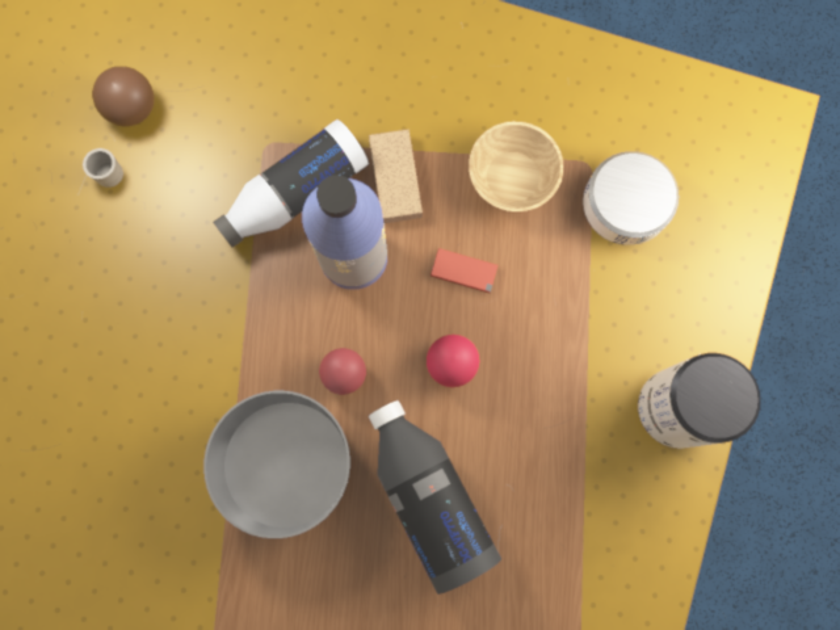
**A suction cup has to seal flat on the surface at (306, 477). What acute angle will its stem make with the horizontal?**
approximately 90°

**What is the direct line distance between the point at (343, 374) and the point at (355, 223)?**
approximately 155 mm

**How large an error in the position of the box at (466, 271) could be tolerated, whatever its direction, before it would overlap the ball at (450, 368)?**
approximately 54 mm

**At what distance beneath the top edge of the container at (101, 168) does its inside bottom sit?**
approximately 26 mm

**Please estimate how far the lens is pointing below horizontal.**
approximately 79°

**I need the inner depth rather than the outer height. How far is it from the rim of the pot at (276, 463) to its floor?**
approximately 53 mm

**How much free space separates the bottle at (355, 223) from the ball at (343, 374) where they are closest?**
approximately 60 mm

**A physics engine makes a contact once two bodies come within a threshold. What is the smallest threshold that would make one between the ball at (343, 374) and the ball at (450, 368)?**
approximately 56 mm

